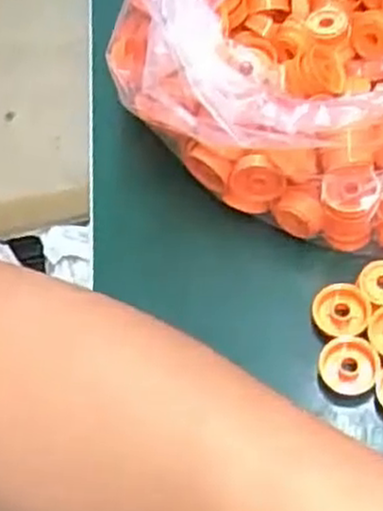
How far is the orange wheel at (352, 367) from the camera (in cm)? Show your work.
Opposite edges: (317, 367), (381, 367)
Real size: about 2.8 cm
Size in pixels = 381 - 317 = 64 px
Focal length: about 750 px
Depth = focal length * real size / size in pixels = 750 * 2.8 / 64 = 32.8 cm
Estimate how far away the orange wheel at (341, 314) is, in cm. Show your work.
Opposite edges: (311, 310), (371, 310)
Real size: about 2.7 cm
Size in pixels = 371 - 311 = 60 px
Depth = focal length * real size / size in pixels = 750 * 2.7 / 60 = 33.8 cm
